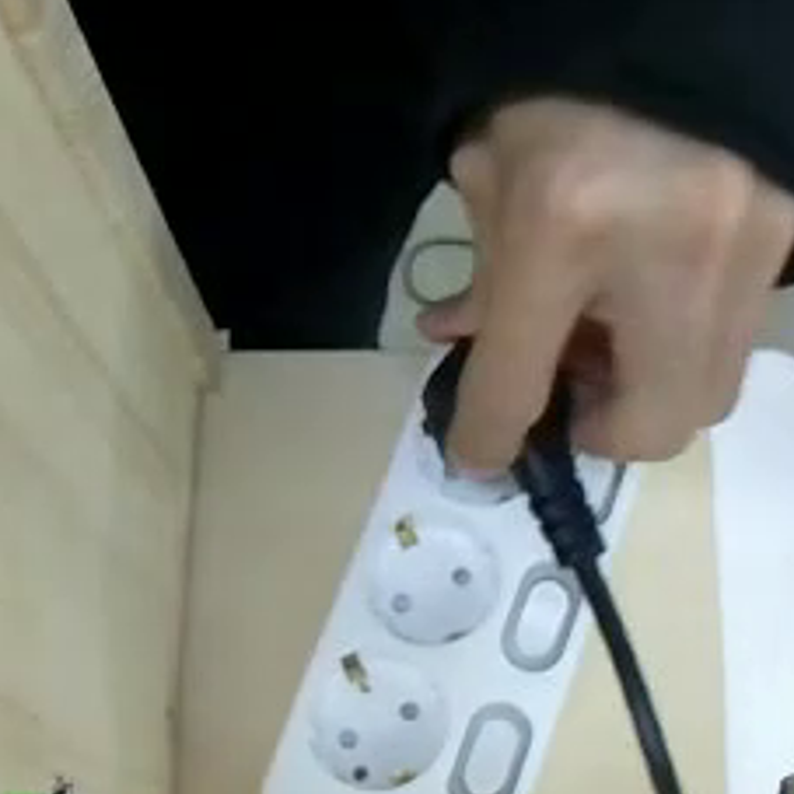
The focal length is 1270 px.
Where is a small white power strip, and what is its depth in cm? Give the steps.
Pixel: (407, 764)
Edges: (330, 615), (562, 704)
Size in the image = √((562 − 330)² + (704 − 615)²) = 248 px
Real size ≈ 6.9 cm
Depth = focal length × real size ÷ size in the image = 1270 × 6.9 ÷ 248 = 35.3 cm
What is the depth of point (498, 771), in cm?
32.7
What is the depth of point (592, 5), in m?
0.25
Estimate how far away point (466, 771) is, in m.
0.33
